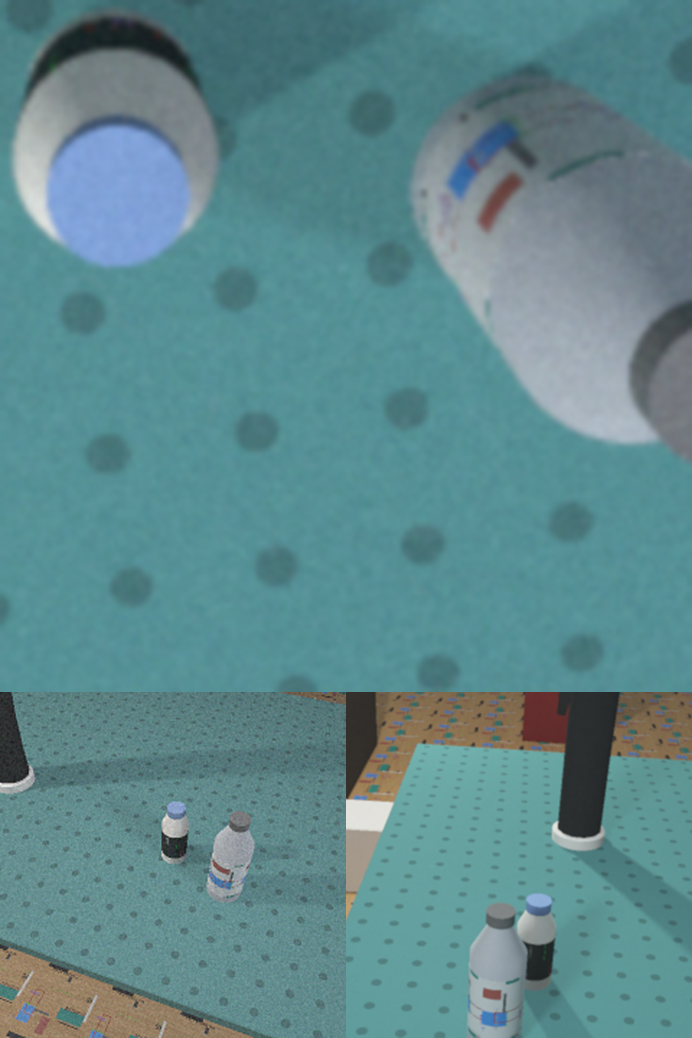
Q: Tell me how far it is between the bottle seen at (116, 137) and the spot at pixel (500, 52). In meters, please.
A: 0.156
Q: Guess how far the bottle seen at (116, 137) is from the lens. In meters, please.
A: 0.357
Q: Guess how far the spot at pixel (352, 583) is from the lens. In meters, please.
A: 0.527
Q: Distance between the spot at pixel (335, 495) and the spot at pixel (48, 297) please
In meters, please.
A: 0.103
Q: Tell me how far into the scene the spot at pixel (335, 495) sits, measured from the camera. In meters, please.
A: 0.517
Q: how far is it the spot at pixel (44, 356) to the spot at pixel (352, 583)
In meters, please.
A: 0.116
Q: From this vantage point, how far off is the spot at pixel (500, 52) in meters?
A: 0.482
